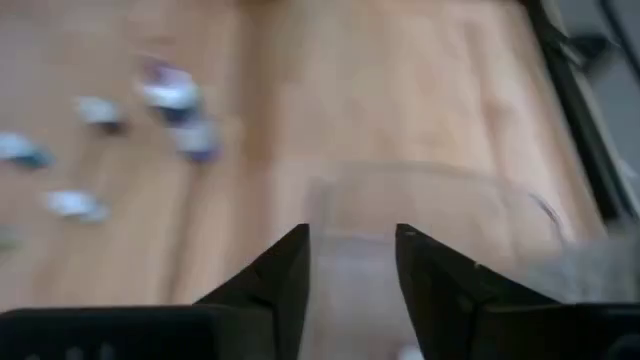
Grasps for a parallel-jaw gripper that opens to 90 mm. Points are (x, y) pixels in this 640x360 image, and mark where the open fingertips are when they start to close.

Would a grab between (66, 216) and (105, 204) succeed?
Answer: Yes

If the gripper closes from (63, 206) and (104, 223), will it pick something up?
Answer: Yes

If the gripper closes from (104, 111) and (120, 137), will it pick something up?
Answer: Yes

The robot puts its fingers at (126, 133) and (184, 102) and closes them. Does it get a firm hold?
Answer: No

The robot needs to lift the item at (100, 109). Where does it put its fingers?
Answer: [[85, 136], [136, 110]]

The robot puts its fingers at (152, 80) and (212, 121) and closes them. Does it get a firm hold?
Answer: Yes

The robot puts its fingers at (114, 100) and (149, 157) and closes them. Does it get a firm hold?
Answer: No

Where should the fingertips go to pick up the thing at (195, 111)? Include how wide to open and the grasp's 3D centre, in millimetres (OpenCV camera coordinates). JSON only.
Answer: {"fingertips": [[163, 131], [203, 85]], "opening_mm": 51, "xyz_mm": [-111, -58, 255]}

